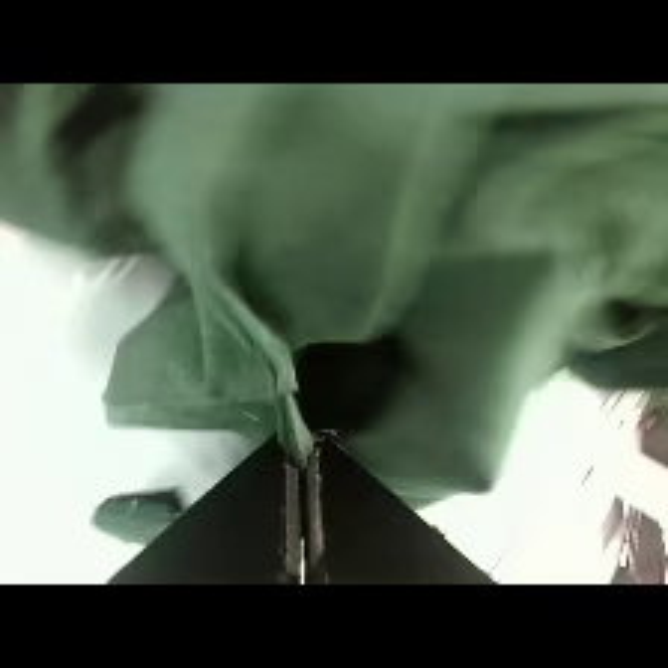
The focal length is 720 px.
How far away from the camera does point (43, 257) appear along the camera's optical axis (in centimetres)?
20.1

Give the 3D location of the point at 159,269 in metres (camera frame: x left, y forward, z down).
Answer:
(0.048, 0.229, -0.024)

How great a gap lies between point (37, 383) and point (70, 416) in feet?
0.051

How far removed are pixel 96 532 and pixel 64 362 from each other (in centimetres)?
5.8

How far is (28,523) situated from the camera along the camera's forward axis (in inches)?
8.44

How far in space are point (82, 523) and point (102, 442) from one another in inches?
1.04

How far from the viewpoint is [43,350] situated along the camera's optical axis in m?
0.207

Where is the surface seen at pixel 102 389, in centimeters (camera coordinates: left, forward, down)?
(6.5, 22.3, 1.4)

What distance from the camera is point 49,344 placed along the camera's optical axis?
208 mm

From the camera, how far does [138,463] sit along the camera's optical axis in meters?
0.237

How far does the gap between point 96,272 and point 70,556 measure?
8.9 cm

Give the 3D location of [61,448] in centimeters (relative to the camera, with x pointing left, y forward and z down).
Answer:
(7.6, 21.8, 3.1)

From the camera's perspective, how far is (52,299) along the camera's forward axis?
20.6 centimetres

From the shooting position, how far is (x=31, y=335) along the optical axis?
8.03 inches

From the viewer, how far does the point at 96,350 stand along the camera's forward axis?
0.720ft

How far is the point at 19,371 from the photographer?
0.203 metres

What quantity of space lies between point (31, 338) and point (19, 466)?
0.038 meters
